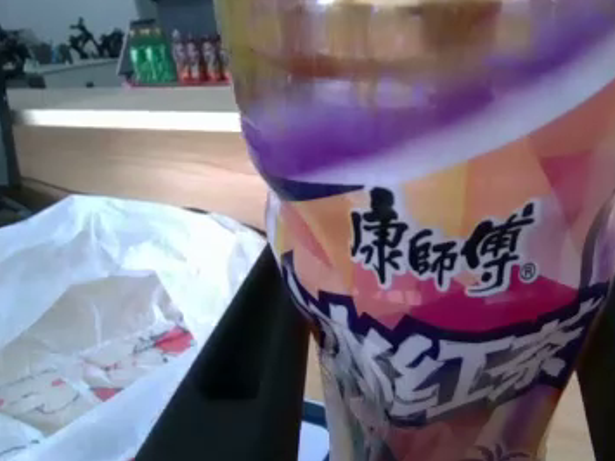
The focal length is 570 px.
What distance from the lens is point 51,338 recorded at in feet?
1.85

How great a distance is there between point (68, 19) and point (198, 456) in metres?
4.54

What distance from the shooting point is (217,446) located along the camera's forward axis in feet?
0.24

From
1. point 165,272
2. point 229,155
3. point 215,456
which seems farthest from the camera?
point 229,155

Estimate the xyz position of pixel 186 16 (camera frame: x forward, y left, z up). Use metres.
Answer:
(2.300, 0.452, 0.813)

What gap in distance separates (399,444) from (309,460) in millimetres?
212

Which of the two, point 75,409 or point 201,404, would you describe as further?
point 75,409

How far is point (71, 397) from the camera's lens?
18.81 inches

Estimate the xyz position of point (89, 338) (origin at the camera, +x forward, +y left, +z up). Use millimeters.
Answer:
(557, 198, -101)

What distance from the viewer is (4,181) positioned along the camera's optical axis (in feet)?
2.34

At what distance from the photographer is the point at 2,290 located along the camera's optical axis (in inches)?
21.37

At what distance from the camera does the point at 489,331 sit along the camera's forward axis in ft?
0.25

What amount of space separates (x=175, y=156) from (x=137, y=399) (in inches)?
17.06

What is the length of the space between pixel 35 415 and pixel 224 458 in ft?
1.48

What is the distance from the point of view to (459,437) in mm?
91

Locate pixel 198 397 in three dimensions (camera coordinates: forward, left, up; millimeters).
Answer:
(82, 15, -24)

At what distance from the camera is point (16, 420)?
0.46m

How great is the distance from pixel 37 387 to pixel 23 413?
3.4 cm

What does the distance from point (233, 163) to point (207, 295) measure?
0.24 m

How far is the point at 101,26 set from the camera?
4144 mm

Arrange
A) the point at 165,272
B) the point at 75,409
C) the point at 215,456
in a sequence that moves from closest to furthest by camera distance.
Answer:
the point at 215,456
the point at 75,409
the point at 165,272

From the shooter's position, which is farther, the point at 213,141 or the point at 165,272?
the point at 213,141

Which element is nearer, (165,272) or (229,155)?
(165,272)
